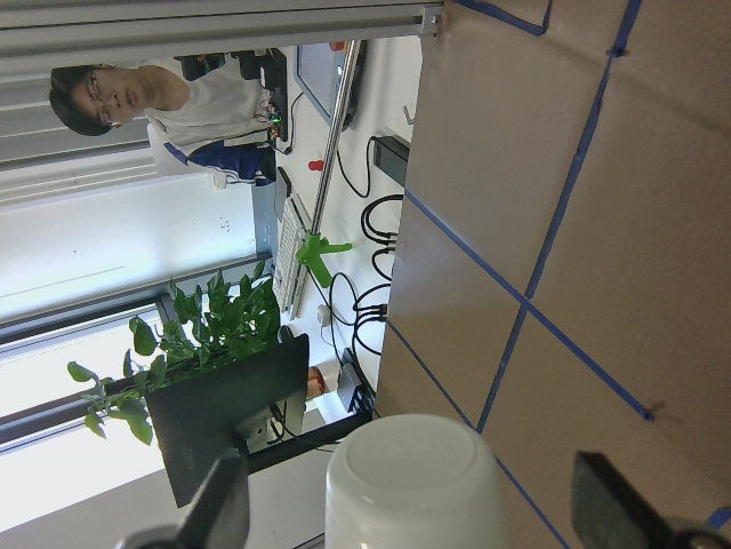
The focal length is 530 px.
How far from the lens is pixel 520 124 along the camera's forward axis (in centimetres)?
49.6

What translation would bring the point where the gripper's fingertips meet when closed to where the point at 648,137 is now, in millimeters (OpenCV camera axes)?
(194, -158, 228)

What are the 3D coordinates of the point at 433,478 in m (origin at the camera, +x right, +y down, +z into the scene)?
(0.020, 0.062, 0.161)

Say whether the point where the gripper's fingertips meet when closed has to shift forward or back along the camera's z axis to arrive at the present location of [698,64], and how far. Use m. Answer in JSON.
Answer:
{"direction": "forward", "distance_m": 0.185}

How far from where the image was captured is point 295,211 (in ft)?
4.133

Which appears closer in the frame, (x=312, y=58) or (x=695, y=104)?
(x=695, y=104)

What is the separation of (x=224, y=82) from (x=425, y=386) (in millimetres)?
1095

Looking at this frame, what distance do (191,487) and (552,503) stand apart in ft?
2.816

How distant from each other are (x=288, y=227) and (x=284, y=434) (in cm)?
49.8

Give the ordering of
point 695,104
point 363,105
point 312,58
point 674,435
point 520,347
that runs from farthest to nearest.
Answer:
point 312,58 → point 363,105 → point 520,347 → point 674,435 → point 695,104

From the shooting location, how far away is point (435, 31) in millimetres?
549

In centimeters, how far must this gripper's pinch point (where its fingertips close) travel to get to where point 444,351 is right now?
57.7

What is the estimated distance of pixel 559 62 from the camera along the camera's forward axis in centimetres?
43.9

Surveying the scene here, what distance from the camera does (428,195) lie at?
2.165 ft

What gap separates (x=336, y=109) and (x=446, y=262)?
352mm

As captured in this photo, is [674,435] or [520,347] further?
[520,347]

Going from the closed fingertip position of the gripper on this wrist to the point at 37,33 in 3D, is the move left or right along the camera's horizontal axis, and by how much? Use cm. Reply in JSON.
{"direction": "left", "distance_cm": 25.3}

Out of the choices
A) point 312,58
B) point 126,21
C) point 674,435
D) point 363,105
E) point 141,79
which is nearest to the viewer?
point 126,21

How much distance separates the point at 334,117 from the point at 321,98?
110 mm

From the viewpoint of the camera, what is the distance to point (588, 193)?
1.471ft

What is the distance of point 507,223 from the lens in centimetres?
54.9

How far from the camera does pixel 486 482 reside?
0.161 m

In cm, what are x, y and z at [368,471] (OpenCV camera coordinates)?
(0.0, 6.1, 16.6)

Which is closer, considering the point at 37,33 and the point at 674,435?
the point at 37,33

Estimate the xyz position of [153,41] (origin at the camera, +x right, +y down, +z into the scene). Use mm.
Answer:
(-173, -188, 429)

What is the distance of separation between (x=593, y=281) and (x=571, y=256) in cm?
3.0

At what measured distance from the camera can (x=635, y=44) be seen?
379 mm
